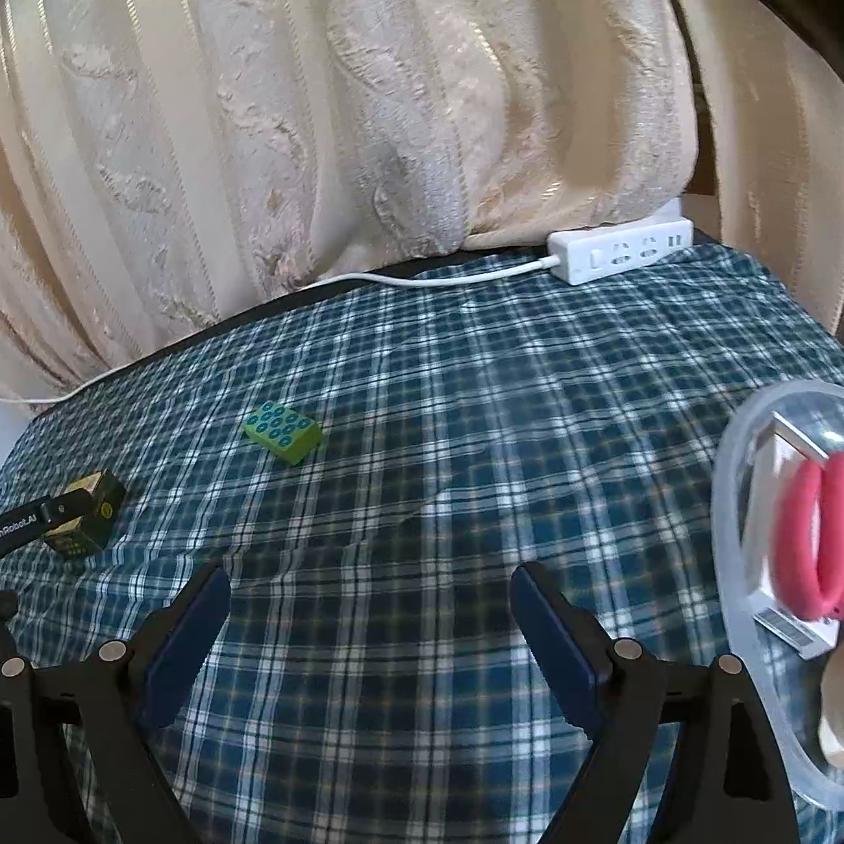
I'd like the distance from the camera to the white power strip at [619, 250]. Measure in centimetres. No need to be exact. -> 26 centimetres
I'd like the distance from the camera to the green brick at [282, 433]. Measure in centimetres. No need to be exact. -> 24 centimetres
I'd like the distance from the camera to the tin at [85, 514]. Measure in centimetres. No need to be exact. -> 23 centimetres
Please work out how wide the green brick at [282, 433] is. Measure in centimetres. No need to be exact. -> 3 centimetres
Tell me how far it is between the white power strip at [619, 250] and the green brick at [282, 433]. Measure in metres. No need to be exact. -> 0.31 metres
